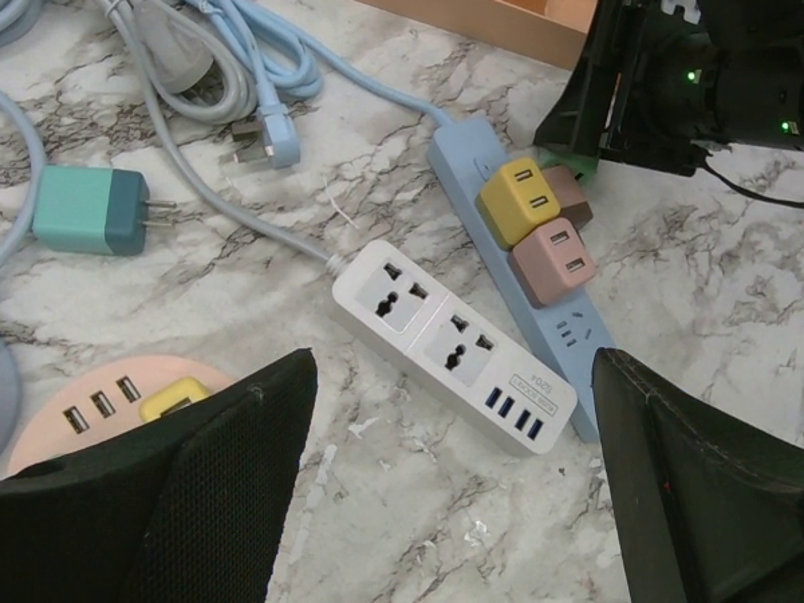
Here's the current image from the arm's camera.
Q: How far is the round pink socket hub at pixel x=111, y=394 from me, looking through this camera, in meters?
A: Around 0.270 m.
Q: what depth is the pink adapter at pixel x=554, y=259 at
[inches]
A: Looks like 12.9 in.
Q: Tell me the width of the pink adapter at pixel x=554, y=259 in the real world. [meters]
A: About 0.045 m across.
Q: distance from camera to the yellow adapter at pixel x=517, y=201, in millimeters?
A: Approximately 332 mm.
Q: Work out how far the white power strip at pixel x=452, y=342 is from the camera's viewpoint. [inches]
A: Its depth is about 13.3 in.
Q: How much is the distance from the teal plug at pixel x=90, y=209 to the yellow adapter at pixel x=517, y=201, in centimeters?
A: Around 22.4 cm, point to point.
